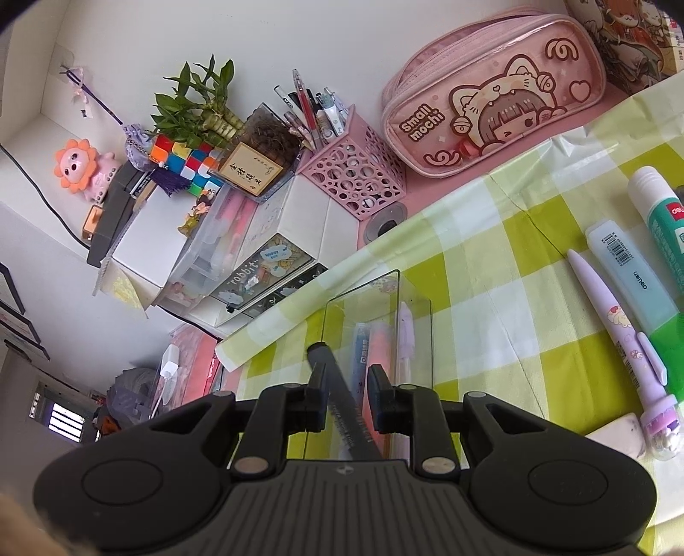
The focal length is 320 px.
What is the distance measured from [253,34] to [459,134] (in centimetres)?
23.9

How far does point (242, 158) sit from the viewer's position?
0.303m

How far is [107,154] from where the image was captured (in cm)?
31.5

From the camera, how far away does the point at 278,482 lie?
0.052 meters

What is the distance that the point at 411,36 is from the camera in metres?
0.238

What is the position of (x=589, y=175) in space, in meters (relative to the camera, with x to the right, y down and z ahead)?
(0.182, -0.090, 0.171)

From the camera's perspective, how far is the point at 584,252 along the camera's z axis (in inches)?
6.26

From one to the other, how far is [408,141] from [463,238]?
101 millimetres

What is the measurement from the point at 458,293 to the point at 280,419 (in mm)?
183

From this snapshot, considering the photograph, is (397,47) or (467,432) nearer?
(467,432)

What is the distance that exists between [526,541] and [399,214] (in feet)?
1.049

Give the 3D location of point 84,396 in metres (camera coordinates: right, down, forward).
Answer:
(-3.731, 1.425, 3.268)

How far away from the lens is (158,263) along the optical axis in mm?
305

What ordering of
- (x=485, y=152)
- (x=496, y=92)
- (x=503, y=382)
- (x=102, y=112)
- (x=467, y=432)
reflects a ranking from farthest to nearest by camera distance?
(x=102, y=112)
(x=485, y=152)
(x=496, y=92)
(x=503, y=382)
(x=467, y=432)

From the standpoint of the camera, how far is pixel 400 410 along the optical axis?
3.74 inches

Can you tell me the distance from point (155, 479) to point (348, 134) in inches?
12.05

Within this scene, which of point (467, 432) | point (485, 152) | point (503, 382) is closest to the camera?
point (467, 432)

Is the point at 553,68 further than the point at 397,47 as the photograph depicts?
No

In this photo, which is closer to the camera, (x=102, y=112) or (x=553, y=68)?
(x=553, y=68)

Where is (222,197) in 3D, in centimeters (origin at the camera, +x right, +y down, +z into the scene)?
(-13.8, -11.2, 32.9)

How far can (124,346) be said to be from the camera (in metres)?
0.961

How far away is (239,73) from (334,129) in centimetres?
13.8

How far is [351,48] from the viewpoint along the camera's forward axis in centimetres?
25.7
